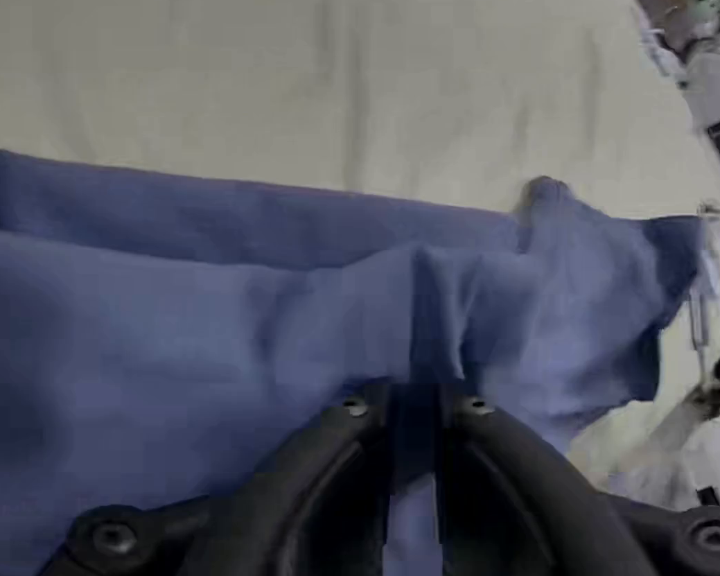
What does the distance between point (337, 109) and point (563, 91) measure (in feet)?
0.81

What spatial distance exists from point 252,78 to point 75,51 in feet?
0.25

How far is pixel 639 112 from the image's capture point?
412 mm

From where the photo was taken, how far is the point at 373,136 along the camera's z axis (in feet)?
0.57

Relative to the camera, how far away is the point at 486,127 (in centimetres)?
21.9

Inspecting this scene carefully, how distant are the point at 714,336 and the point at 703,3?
4325mm

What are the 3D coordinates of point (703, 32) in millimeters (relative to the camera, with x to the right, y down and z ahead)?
(3378, -2351, 2256)

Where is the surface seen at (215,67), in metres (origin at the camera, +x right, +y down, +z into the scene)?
(-0.062, -0.086, 0.137)

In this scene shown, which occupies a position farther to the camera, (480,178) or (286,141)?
(480,178)

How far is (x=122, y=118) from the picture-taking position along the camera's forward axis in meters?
0.12

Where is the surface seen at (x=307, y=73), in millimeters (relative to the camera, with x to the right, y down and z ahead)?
(-26, -95, 159)

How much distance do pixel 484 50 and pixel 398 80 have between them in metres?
0.10

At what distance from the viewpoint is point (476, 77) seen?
0.728 feet

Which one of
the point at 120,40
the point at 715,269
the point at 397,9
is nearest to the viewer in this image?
the point at 120,40

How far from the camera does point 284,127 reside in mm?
153

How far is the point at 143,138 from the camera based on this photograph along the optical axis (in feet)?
0.40

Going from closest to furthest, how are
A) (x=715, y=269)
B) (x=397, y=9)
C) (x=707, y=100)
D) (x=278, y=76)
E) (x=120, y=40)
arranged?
(x=120, y=40), (x=278, y=76), (x=397, y=9), (x=715, y=269), (x=707, y=100)

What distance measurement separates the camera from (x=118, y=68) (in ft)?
0.38

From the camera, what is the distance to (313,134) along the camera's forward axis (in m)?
0.16

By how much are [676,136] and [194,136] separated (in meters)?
0.79

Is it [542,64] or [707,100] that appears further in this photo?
[707,100]

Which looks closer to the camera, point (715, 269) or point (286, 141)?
point (286, 141)

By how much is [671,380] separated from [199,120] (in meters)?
0.46
